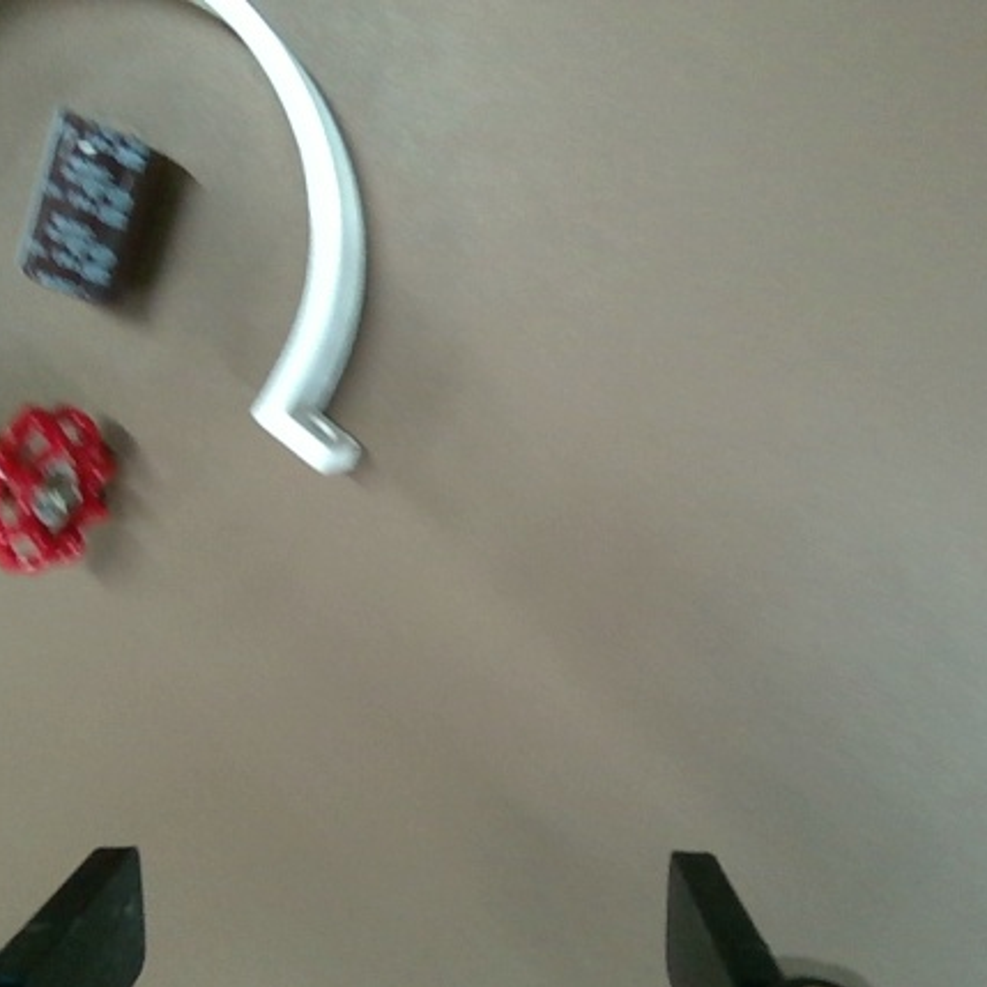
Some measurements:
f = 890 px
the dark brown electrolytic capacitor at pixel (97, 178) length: 1.8 inches
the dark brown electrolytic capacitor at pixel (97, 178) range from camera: 9.5 inches
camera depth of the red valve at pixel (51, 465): 10.2 inches
